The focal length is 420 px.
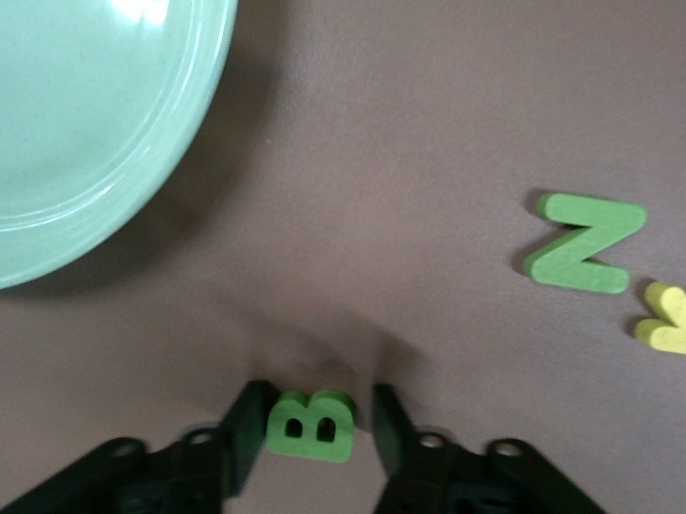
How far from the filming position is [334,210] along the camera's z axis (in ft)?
0.462

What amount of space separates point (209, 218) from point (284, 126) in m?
0.040

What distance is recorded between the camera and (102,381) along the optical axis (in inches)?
6.19

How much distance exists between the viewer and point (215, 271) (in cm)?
14.6

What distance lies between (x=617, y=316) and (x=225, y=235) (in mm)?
138

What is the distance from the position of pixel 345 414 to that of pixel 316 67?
118 mm

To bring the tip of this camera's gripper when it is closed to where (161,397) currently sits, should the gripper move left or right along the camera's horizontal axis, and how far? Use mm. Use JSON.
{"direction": "left", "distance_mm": 60}

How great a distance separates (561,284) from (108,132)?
0.155m

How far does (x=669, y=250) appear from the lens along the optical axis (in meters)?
0.137

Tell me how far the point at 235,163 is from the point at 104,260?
60mm

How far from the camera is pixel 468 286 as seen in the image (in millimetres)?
143

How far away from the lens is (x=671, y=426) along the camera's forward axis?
148 mm

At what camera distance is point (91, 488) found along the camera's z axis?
9.3cm

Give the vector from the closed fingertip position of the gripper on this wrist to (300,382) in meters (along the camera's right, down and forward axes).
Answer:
(-0.007, -0.017, -0.011)

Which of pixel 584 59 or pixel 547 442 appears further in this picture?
pixel 547 442

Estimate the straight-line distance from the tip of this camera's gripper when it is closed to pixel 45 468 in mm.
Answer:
113

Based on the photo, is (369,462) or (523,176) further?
(369,462)

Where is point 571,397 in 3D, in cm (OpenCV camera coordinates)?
(8.1, 4.9, 14.8)

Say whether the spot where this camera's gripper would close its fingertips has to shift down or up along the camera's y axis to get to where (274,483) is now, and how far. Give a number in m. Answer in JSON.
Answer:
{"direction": "down", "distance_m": 0.025}

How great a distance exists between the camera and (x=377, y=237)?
0.465 ft

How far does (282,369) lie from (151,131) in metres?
0.091

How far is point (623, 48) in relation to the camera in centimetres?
12.7

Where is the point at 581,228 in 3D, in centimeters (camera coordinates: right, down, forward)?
(7.7, -1.1, 13.5)

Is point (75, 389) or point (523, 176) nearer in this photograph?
point (523, 176)

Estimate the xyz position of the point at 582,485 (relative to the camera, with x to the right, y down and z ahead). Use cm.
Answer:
(8.8, 8.4, 15.4)
